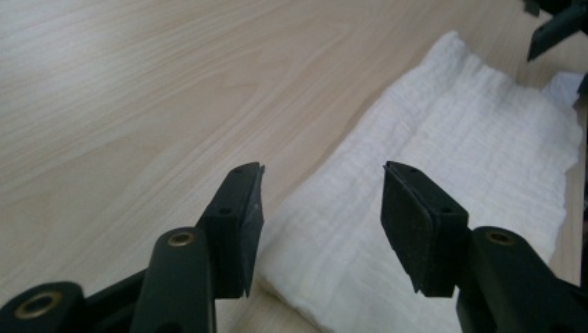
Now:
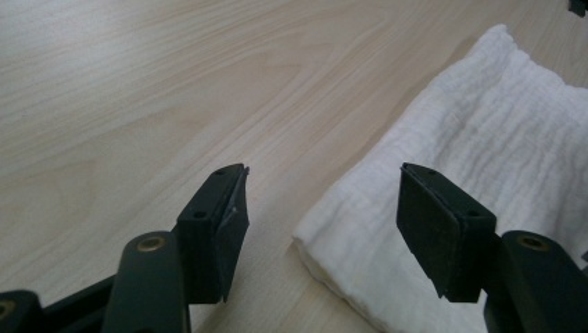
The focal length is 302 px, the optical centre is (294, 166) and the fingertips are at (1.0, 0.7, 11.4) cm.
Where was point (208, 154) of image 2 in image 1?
[165, 178]
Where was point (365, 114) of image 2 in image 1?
[321, 127]
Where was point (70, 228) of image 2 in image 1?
[23, 261]
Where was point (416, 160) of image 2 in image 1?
[365, 170]
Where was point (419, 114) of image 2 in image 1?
[370, 125]
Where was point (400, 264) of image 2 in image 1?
[348, 272]
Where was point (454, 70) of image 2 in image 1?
[406, 79]
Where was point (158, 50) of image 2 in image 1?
[124, 75]
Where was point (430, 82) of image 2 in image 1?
[383, 92]
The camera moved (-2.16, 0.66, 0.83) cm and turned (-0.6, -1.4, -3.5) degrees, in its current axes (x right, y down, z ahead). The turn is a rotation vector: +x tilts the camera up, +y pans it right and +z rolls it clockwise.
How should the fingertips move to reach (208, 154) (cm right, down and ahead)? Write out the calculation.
In image 1: (165, 178)
Lens distortion: small
Corrected for the turn = (165, 178) rotated by (0.6, 1.4, 3.5) degrees = (173, 167)
Parallax in x = 173 − 208 = -35 px
Pixels from centre = 173 − 294 = -121 px
Depth = (focal length × move right − pixels from centre × move ahead) / parallax = (302 × (-2.16) − (-121) × 0.83) / (-35) = (-652.32 − (-100.43)) / (-35) = -551.89 / (-35) = 15.8 cm
Right of the camera = (x − centre x) × depth / focal length = (208 − 294) × 15.8 / 302 = -4.5 cm
Down from the camera = (y − centre y) × depth / focal length = (154 − 166) × 15.8 / 302 = -0.6 cm
From the fingertips = (right, down, depth) − fingertips = (-4.5, -0.6, 15.8) − (1.0, 0.7, 11.4) = (-5.5, -1.3, 4.4) cm
Would the fingertips close on that exact spot? no
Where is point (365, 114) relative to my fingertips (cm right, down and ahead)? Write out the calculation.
In image 1: (321, 127)
Lens distortion: small
Corrected for the turn = (321, 127) rotated by (0.6, 1.4, 3.5) degrees = (331, 126)
Parallax in x = 331 − 365 = -34 px
Pixels from centre = 331 − 294 = 37 px
Depth = (focal length × move right − pixels from centre × move ahead) / parallax = (302 × (-2.16) − 37 × 0.83) / (-34) = (-652.32 − 30.71) / (-34) = -683.03 / (-34) = 20.1 cm
Right of the camera = (x − centre x) × depth / focal length = (365 − 294) × 20.1 / 302 = 4.7 cm
Down from the camera = (y − centre y) × depth / focal length = (114 − 166) × 20.1 / 302 = -3.5 cm
From the fingertips = (right, down, depth) − fingertips = (4.7, -3.5, 20.1) − (1.0, 0.7, 11.4) = (3.7, -4.2, 8.7) cm
Would the fingertips close on that exact spot? no
